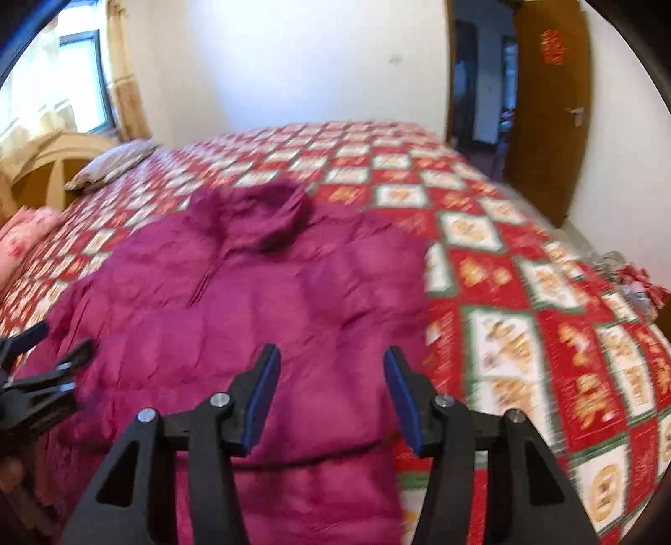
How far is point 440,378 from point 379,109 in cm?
214.4

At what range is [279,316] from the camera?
203 millimetres

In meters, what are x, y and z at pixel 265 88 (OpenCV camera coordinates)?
(-0.499, -1.581, 1.563)

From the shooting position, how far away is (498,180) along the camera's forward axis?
7.136 ft

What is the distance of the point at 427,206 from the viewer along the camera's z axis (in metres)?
0.372

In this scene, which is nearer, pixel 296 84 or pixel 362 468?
pixel 362 468

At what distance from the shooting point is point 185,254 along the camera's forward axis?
0.966ft

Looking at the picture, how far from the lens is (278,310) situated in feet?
0.683

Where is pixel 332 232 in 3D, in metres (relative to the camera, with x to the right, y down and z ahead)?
(0.005, -0.060, 0.285)

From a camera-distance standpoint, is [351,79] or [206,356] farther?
[351,79]

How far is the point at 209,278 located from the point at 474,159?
12.628ft

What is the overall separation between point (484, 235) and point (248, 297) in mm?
314

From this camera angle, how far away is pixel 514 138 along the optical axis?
1.675 meters

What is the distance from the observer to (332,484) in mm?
116

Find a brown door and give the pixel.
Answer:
[544,105]

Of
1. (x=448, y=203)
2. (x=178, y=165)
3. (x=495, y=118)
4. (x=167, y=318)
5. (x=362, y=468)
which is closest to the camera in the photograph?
(x=362, y=468)

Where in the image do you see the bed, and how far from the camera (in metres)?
(524, 294), 0.224 metres

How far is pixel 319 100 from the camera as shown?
5.420 feet

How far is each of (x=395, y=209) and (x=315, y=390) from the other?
0.304 metres
